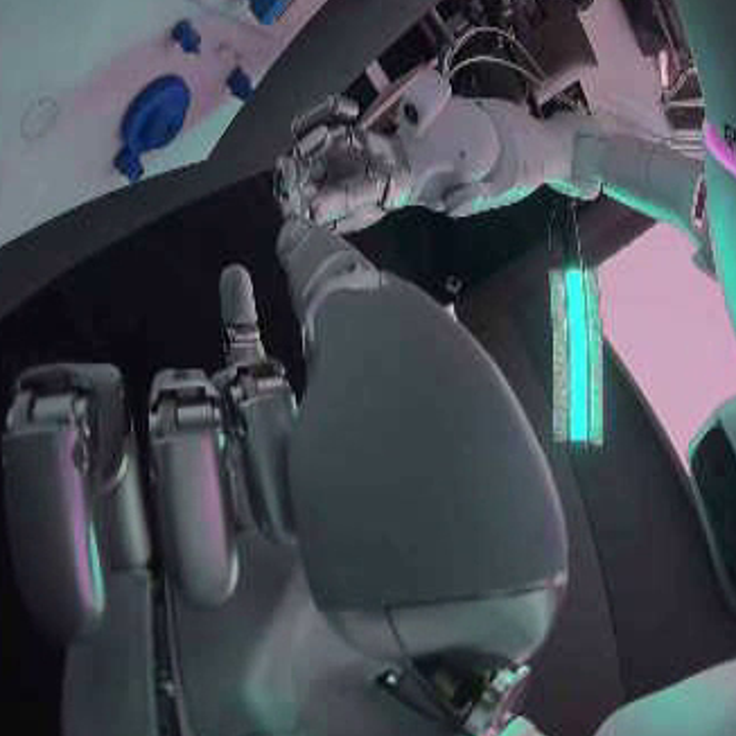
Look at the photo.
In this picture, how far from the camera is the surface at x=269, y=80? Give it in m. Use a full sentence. Relative to the camera, the surface at x=269, y=80 sits at a depth of 0.291 metres.
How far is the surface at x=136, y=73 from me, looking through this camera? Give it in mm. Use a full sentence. Along the camera's viewing axis, the surface at x=136, y=73 is 118 millimetres out.
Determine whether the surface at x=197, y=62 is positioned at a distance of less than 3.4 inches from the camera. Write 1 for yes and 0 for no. 0
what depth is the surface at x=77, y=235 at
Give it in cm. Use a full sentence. The surface at x=77, y=235 lies at roughly 19.4 centimetres from the camera.
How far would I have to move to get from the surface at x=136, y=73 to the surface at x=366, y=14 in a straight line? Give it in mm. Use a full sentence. The vector from the surface at x=136, y=73 to the surface at x=366, y=14 has a length of 346 millimetres.
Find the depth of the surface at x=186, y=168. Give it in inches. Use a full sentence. The depth of the surface at x=186, y=168 is 12.1 inches.
